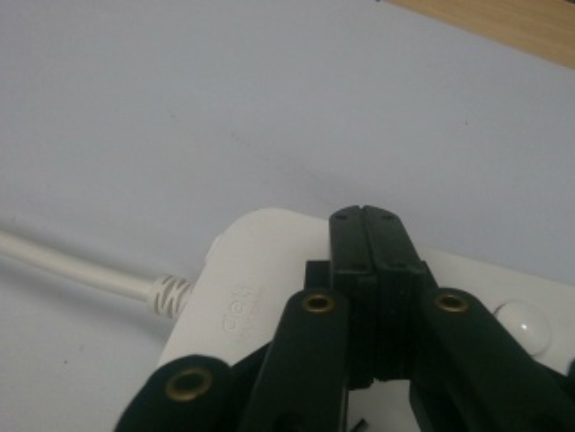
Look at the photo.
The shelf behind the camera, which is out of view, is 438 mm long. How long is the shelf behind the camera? The shelf behind the camera is 438 mm long.
Order the spot at <18, 229> and the spot at <63, 117> by distance to the camera: which is closest? The spot at <18, 229>.
Which is nearer to the camera, would you say: the strip at <239, 278> or the spot at <318, 150>? The strip at <239, 278>.
Which of the round button at <523, 324> and the spot at <406, 346> is at the front, depth-wise? The spot at <406, 346>.
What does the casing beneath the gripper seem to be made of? Smooth, hard plastic
Can you tell how far the spot at <114, 339> is from the camera? A rough figure will do. 14 cm.
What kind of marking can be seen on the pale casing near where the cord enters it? There is a faint embossed logo or lettering in nearly the same colour as the casing.
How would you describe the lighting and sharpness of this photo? The lighting is rather dim and the image looks slightly soft and grainy.
